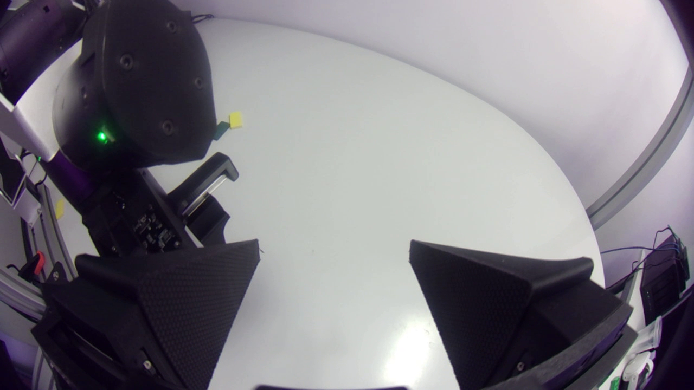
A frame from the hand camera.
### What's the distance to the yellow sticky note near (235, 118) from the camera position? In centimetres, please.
About 40.8 cm.

